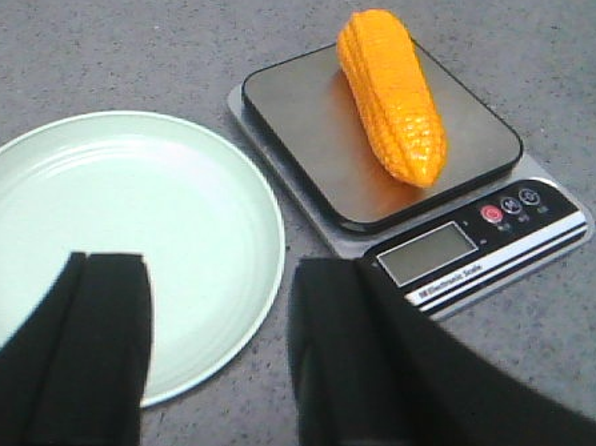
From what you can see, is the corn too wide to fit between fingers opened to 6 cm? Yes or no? no
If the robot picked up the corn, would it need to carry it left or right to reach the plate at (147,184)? left
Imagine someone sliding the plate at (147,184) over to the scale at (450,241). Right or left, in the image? right
